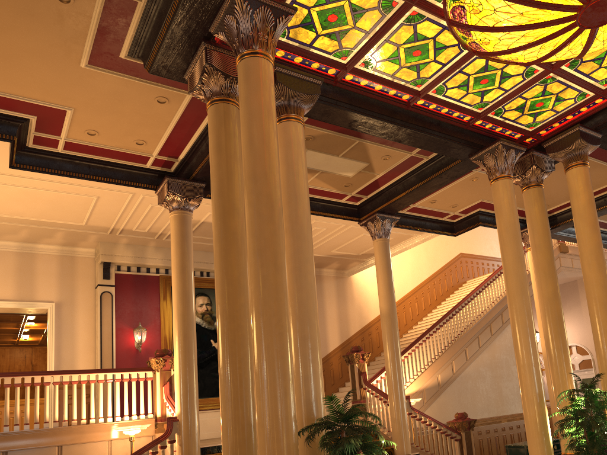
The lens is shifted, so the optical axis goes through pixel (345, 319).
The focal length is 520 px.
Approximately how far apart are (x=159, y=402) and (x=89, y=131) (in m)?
4.44

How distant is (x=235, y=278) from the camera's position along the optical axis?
5255 millimetres

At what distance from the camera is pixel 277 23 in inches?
198

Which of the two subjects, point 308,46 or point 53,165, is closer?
point 308,46

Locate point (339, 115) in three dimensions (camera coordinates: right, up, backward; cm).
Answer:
(-10, 279, -705)

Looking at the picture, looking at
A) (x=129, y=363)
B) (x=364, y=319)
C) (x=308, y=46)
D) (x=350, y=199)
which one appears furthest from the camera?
(x=364, y=319)

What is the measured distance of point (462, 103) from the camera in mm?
7566

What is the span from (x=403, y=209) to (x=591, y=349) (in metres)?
10.6

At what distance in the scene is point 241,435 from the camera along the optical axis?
4.98 metres

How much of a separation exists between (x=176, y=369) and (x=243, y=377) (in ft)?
11.0

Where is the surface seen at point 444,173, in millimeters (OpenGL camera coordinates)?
(1765, 2600, -9213)

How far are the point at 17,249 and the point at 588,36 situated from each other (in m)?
11.7

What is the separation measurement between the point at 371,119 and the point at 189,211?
3.37 m

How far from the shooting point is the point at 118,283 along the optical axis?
12.4 metres

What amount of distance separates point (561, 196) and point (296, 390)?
8.93 m

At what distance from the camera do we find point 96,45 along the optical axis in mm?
5752

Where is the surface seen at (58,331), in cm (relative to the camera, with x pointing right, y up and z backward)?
(-649, -28, -1172)

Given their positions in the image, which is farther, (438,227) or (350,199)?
(438,227)

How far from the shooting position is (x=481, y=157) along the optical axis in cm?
848

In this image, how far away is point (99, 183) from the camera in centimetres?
921

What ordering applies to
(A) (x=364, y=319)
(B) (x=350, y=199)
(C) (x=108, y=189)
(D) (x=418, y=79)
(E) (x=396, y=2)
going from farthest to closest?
1. (A) (x=364, y=319)
2. (B) (x=350, y=199)
3. (C) (x=108, y=189)
4. (D) (x=418, y=79)
5. (E) (x=396, y=2)

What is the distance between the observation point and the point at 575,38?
5.51m

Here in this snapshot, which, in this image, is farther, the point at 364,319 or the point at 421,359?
the point at 364,319
